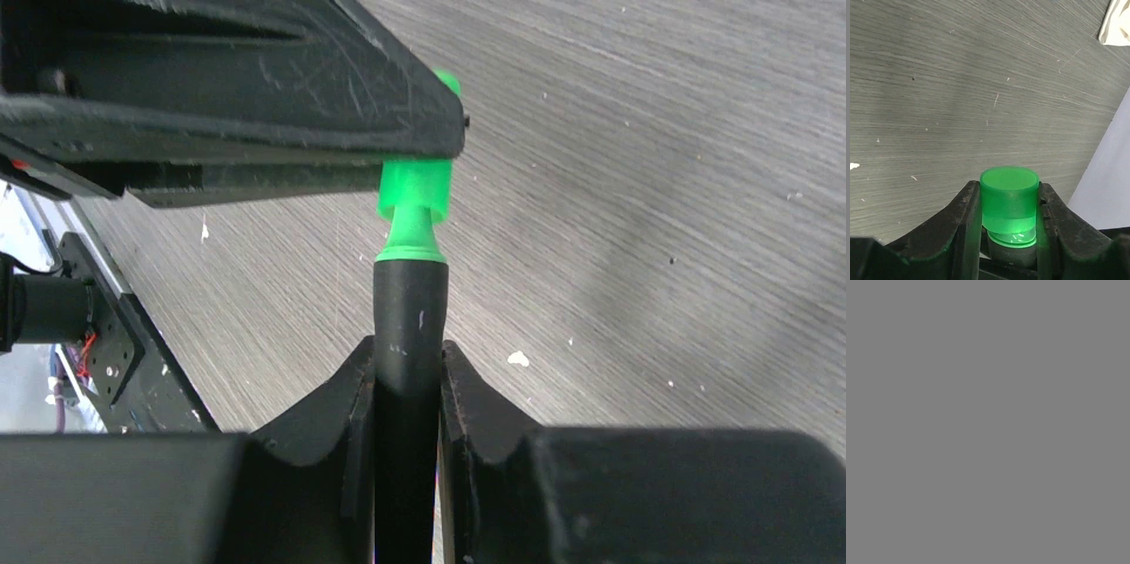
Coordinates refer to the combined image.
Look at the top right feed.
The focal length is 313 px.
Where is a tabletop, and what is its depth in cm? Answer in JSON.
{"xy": [850, 83], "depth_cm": 20.6}
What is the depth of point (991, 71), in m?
0.301
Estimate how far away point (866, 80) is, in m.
0.214
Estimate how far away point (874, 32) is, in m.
0.201
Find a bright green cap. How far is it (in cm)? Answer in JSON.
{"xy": [1010, 192], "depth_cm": 13.0}
